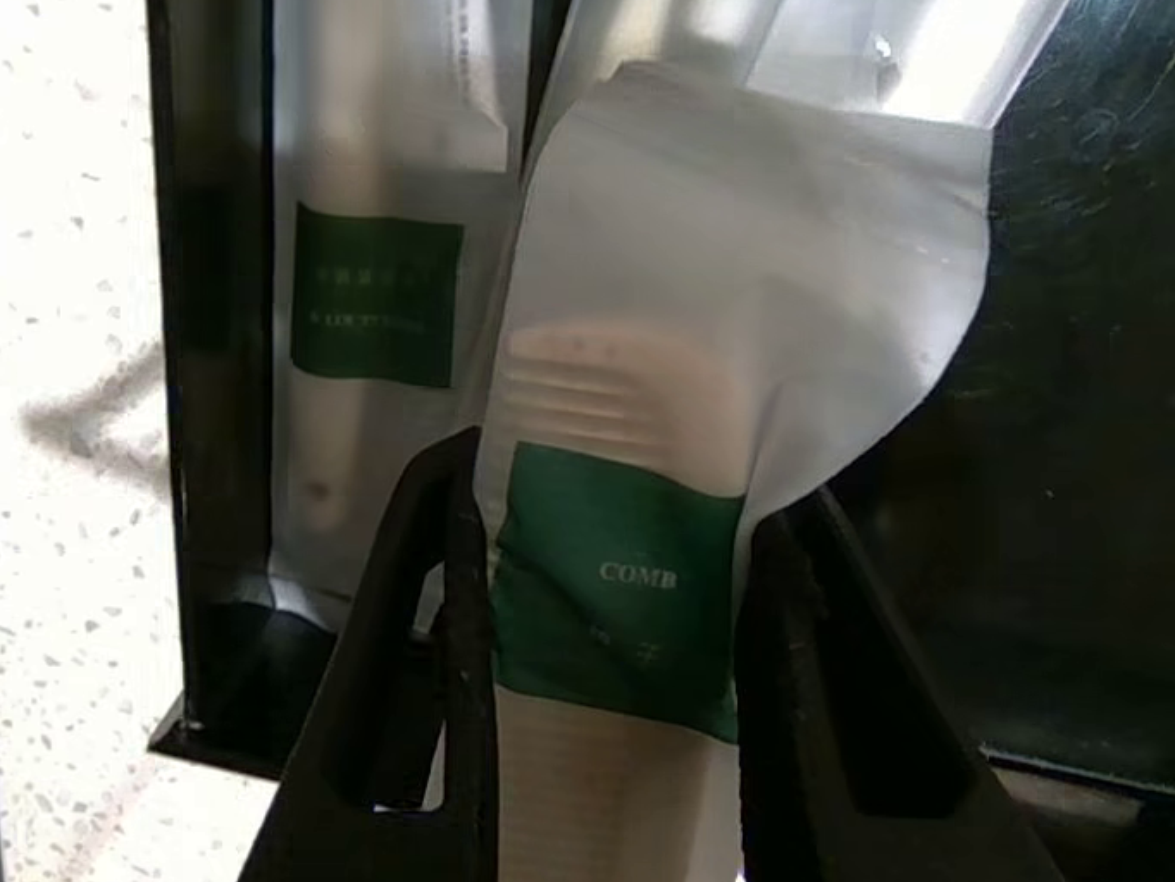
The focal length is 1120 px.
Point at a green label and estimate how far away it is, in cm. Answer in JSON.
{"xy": [371, 262], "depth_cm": 17.4}
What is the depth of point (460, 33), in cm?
15.6
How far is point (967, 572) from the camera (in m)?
0.198
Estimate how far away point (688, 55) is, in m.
0.152
